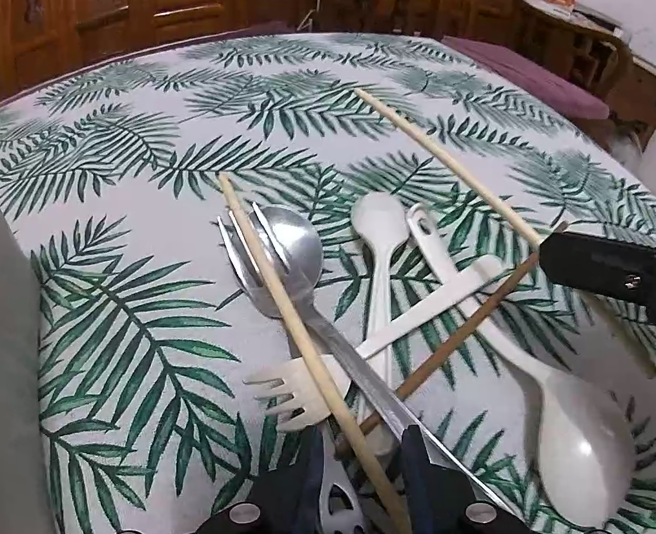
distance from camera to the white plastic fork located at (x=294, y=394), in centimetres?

About 13.8 cm

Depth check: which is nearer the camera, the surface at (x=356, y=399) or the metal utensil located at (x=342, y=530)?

The metal utensil located at (x=342, y=530)

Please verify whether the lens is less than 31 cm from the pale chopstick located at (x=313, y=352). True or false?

True

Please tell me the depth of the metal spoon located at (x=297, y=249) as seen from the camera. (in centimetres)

About 17.5 cm

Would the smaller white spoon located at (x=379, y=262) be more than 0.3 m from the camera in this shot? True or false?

False

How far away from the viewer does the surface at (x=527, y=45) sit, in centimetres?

About 118.0 cm

